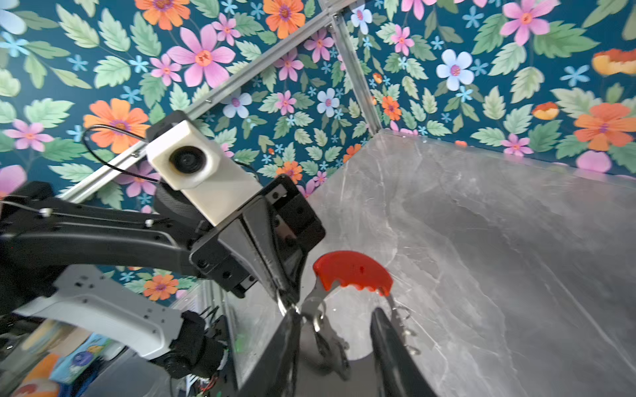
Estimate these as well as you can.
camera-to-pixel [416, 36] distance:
53cm
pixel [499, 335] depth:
31cm
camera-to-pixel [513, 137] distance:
50cm
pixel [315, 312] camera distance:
9cm
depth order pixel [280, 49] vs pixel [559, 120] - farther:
pixel [280, 49]
